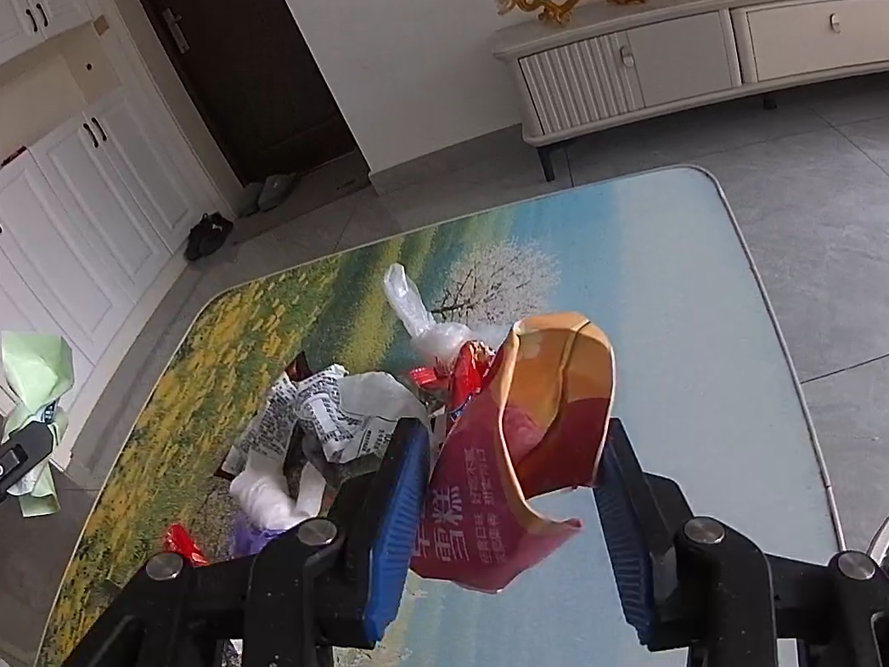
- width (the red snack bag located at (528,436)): 3 cm.
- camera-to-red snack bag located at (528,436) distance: 11 cm.
